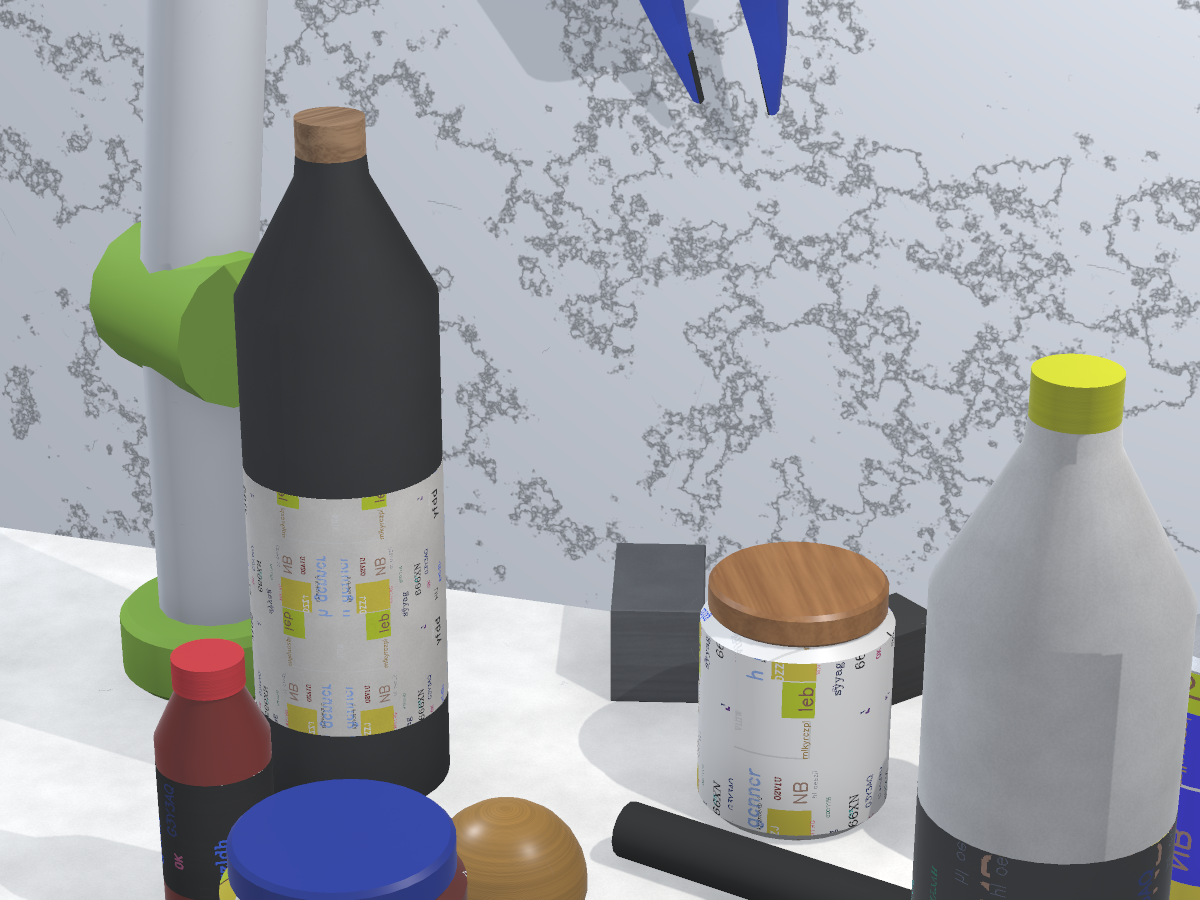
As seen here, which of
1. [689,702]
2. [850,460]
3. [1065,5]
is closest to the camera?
[689,702]

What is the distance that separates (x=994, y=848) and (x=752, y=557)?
13.03 inches

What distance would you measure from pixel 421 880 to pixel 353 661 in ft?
0.880

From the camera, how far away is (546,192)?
5.094 ft

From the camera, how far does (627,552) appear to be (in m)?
1.348

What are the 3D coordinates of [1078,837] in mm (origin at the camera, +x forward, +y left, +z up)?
(878, -156, -126)

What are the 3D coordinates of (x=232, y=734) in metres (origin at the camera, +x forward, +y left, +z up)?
(1.095, 0.149, -0.115)

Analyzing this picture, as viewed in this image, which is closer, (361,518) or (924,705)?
(924,705)

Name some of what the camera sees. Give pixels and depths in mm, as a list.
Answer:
- bottle (344, 476): 1146 mm

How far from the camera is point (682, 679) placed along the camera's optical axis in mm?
1302

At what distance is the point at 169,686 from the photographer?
1.301 metres

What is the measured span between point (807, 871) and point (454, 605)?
340 millimetres

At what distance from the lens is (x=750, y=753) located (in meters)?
1.174

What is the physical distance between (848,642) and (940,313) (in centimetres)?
39.5

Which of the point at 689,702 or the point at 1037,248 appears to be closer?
the point at 689,702

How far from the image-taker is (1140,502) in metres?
0.866

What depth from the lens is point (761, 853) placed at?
1.133 metres

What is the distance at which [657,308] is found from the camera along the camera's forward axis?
1.559m
